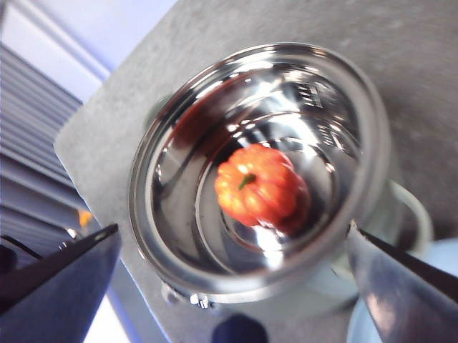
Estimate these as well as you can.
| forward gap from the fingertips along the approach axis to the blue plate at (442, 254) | 0.11 m |
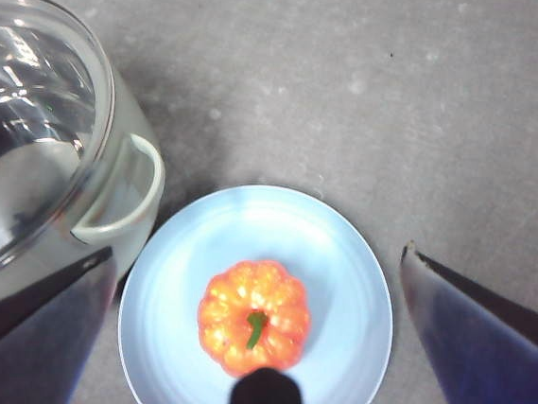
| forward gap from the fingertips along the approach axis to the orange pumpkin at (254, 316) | 0.11 m |
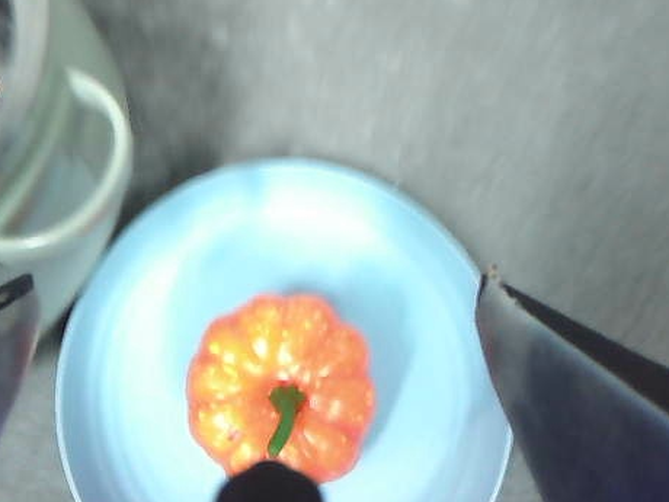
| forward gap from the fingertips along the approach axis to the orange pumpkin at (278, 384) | 0.09 m |
